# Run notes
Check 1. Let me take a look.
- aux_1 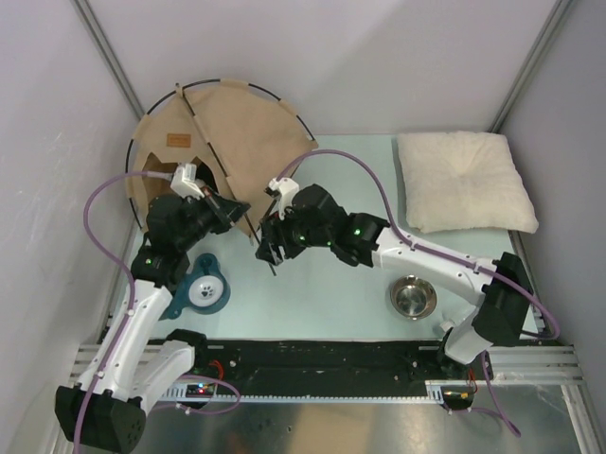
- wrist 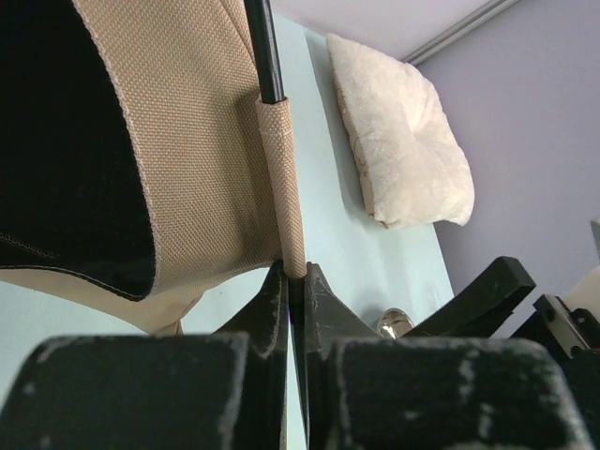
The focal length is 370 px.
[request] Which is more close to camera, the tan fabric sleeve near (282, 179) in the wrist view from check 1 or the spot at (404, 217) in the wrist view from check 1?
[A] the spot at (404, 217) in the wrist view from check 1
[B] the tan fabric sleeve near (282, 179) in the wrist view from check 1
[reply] B
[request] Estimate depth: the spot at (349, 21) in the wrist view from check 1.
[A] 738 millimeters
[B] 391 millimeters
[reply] A
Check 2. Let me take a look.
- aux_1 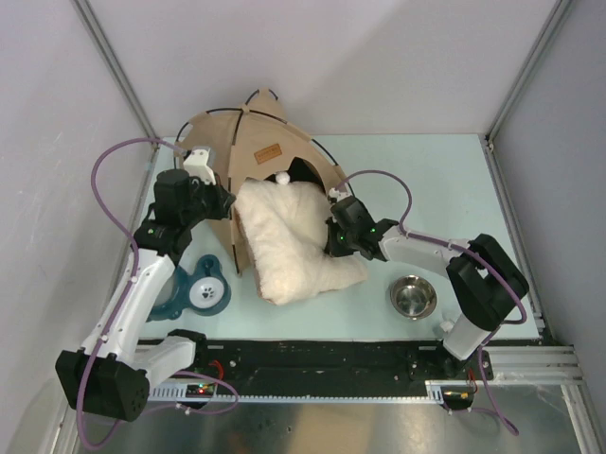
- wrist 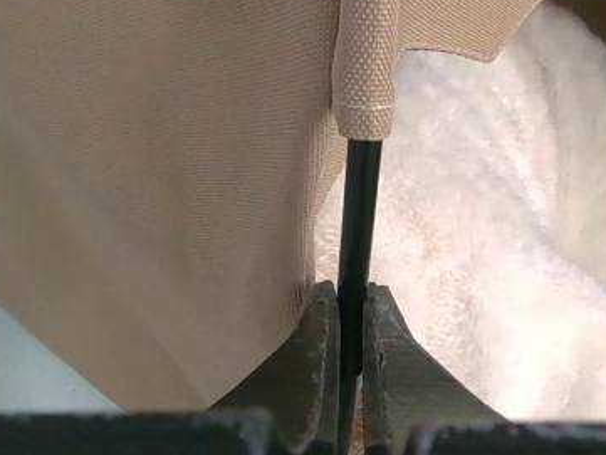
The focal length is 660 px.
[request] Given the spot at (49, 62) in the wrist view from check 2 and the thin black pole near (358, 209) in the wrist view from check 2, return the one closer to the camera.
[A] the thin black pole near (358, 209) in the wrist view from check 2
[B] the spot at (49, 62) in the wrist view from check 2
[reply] A
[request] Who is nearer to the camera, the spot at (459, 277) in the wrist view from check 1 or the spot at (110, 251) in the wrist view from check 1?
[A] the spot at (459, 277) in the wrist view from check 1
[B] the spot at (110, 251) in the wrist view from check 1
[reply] B
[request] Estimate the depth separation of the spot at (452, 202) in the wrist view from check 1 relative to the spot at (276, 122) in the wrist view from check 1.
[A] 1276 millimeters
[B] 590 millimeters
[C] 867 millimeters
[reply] B
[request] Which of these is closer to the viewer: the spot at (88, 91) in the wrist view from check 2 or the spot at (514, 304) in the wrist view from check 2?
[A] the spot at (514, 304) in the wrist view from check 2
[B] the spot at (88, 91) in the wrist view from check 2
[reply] B
